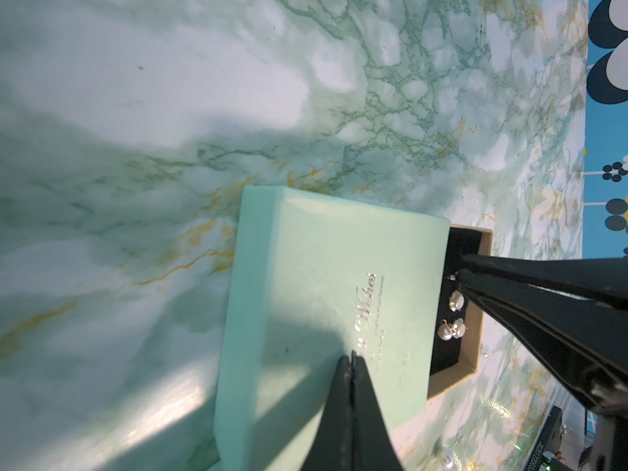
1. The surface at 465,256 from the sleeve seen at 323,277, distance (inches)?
3.5 in
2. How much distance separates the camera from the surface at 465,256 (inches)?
5.3 in
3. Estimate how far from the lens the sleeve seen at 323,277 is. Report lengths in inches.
3.6 in
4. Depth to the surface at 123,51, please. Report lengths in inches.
3.3 in
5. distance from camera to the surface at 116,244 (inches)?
3.5 in
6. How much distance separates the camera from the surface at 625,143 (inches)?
14.9 in
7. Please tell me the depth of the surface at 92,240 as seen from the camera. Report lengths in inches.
3.4 in
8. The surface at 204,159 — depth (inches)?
3.9 in
